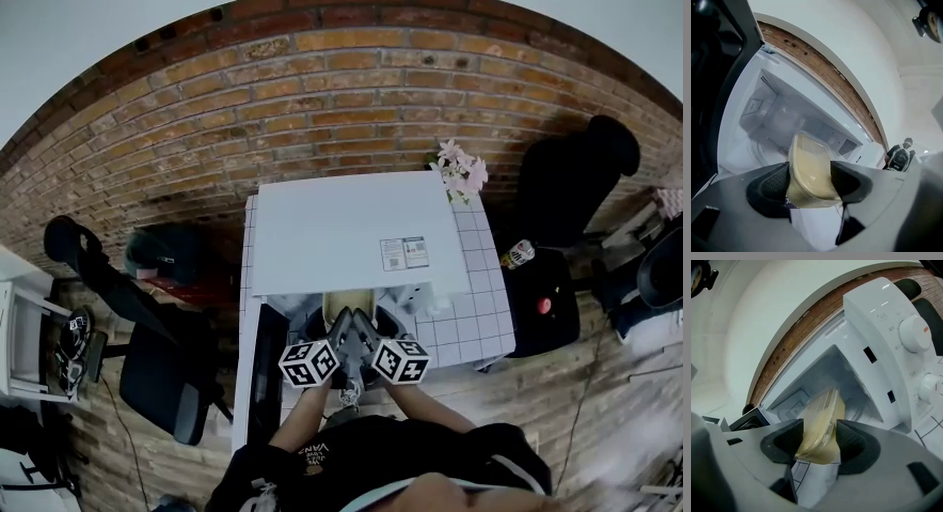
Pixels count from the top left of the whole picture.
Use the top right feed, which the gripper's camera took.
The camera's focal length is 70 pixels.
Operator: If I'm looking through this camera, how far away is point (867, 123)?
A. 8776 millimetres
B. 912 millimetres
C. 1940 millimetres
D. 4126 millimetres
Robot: B
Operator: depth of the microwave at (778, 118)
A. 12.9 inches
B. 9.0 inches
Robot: A
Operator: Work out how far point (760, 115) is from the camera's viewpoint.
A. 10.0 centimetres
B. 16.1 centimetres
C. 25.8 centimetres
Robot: C
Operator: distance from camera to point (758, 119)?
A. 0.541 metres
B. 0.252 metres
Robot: B
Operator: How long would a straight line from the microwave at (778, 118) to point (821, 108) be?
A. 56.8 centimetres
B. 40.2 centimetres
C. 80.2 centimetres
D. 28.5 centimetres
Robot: D
